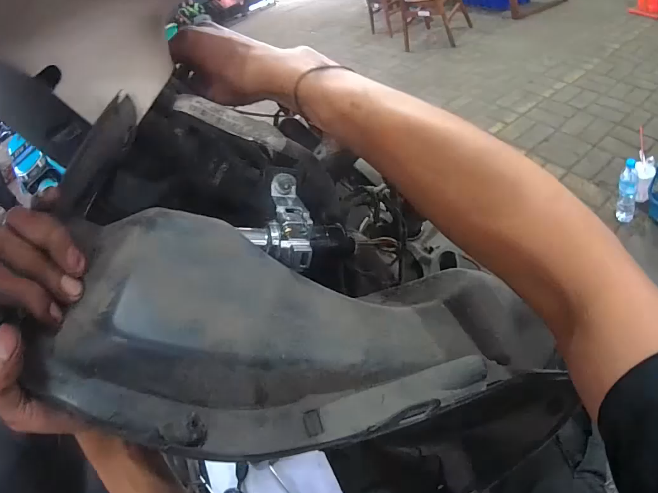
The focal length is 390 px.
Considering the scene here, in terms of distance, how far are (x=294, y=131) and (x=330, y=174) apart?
0.181 ft

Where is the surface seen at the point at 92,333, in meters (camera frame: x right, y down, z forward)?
(-0.114, 0.044, 0.160)

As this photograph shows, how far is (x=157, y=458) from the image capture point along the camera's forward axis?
9.12 inches

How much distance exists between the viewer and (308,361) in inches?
7.70

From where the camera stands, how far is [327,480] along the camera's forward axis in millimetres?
490

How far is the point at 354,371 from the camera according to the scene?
207mm

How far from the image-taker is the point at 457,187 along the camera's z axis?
208 millimetres

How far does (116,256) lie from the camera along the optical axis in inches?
7.11

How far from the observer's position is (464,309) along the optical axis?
0.847ft

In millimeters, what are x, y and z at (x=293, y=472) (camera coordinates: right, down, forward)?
(-55, 345, 518)

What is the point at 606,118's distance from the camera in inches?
53.44

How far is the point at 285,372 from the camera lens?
193 mm

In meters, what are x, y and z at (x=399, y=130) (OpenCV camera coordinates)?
(0.043, -0.070, 0.225)

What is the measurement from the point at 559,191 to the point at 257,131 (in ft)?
0.670

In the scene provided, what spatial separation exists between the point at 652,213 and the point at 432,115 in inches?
47.17
